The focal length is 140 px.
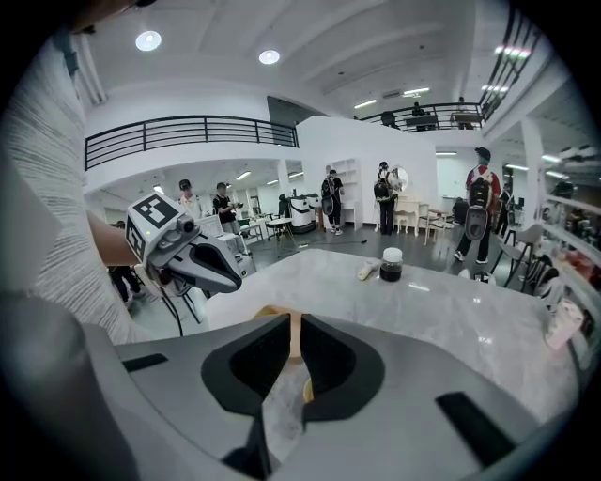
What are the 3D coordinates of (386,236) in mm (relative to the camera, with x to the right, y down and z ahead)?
(2080, -142, 3069)

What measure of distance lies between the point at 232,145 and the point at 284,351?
4.352 meters

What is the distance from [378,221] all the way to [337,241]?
1.374 m

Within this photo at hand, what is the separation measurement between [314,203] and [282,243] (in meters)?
1.680

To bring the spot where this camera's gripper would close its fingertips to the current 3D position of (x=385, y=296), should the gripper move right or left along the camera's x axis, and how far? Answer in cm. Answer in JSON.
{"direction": "right", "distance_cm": 27.5}

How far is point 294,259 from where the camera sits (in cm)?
74.8

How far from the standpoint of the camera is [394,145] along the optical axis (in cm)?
274.9

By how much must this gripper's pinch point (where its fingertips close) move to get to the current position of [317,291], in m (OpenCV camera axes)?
(0.069, 0.119, 0.364)

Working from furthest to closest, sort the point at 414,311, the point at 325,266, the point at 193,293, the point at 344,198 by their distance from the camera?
the point at 344,198, the point at 193,293, the point at 325,266, the point at 414,311

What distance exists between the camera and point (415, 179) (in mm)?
2713

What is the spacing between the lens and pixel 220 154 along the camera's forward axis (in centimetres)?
292.3

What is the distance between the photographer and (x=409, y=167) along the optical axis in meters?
2.713

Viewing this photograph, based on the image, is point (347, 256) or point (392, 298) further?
point (347, 256)

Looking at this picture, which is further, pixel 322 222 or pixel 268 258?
pixel 322 222

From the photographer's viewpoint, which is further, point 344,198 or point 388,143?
point 344,198

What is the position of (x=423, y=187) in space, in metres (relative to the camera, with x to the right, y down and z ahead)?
(3.014, -1.332, 2.631)

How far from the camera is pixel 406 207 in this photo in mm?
2842

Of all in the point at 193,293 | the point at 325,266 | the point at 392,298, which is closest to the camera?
the point at 392,298

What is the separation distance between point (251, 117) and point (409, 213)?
5142 millimetres

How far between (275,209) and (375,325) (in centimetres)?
517.1

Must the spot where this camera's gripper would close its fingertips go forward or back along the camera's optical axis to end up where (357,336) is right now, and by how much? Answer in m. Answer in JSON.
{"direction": "back", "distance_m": 0.038}

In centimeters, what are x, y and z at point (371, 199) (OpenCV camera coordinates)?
(200.2, -119.3, 360.2)

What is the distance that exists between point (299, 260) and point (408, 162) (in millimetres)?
3924

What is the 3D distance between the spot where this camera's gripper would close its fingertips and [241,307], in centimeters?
41.0

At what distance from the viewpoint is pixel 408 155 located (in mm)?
2631

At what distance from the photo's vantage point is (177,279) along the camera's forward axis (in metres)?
0.178

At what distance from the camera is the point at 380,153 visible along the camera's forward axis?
9.955ft
